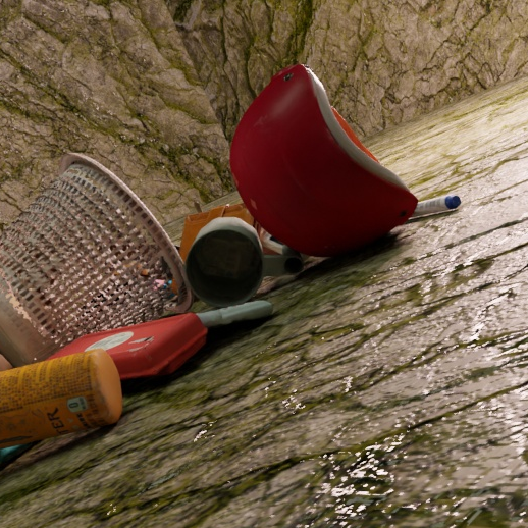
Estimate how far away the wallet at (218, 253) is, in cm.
114.3
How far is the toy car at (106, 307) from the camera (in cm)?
122.4
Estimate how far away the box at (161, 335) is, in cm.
86.5
